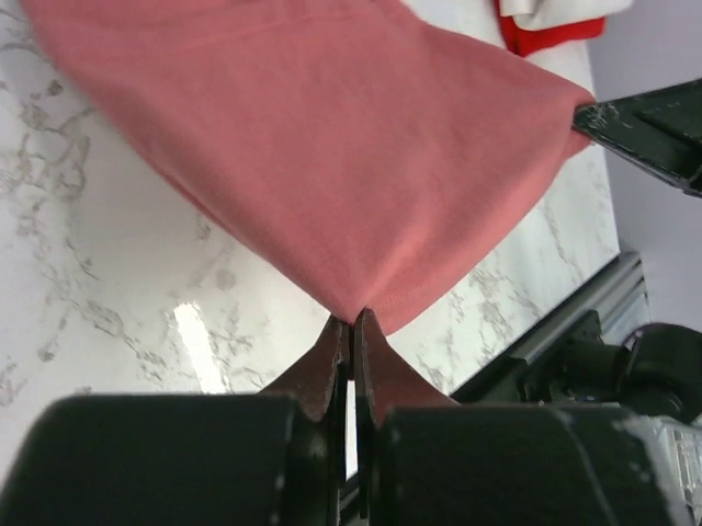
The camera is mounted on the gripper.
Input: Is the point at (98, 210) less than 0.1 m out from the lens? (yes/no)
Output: No
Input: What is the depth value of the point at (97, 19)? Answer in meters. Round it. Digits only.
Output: 0.21
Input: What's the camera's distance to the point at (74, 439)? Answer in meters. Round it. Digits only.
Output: 0.03
